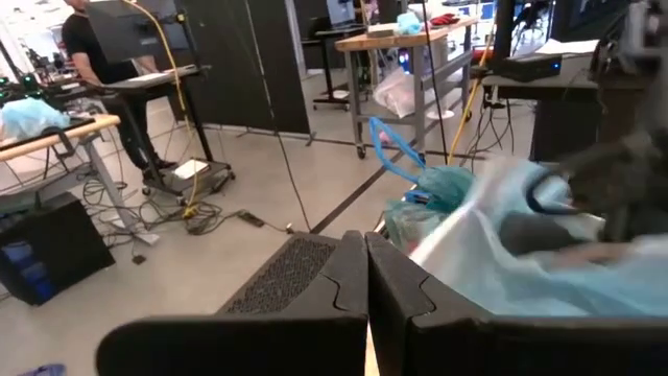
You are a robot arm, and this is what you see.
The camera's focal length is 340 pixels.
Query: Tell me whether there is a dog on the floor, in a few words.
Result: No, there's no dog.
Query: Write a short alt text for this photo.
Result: Robot gripper's view of a cluttered workspace
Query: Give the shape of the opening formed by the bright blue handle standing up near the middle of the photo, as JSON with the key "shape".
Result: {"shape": "loop"}
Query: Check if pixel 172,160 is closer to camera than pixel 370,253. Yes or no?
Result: No
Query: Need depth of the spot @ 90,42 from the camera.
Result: Approx. 2.26 meters
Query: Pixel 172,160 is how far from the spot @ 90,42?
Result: Approx. 1.20 meters
